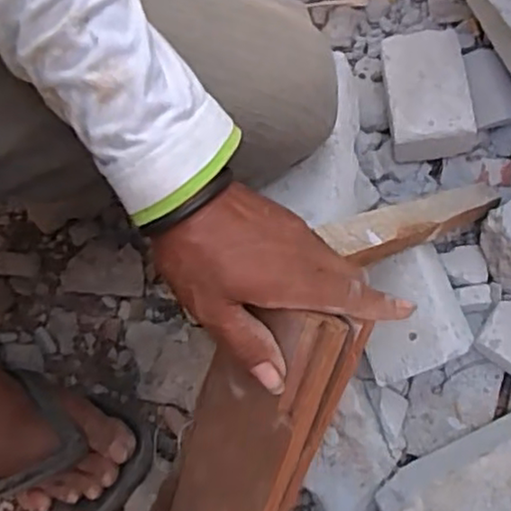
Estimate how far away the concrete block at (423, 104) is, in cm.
64.1
